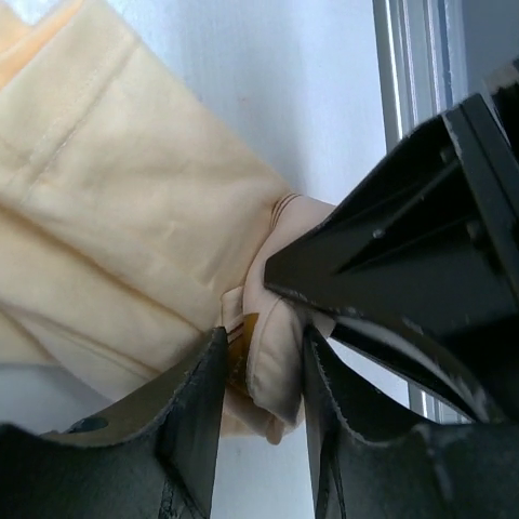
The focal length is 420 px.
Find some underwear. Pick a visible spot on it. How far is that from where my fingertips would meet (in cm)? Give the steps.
Where the fingertips would meet: pixel (264, 332), depth ≈ 14.8 cm
Underwear: pixel (98, 207), depth ≈ 13.0 cm
Ahead = object depth - fingertip depth = 13.0 - 14.8 = -1.8 cm
Right of the fingertips ≈ -5.1 cm
Down from the fingertips ≈ -4.2 cm
Total distance = sqrt(ahead^2 + right^2 + down^2) = sqrt((-1.8)^2 + (-5.1)^2 + (-4.2)^2) = 6.8 cm
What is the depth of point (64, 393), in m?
0.13
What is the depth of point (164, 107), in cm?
14.7
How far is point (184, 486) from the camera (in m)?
0.07
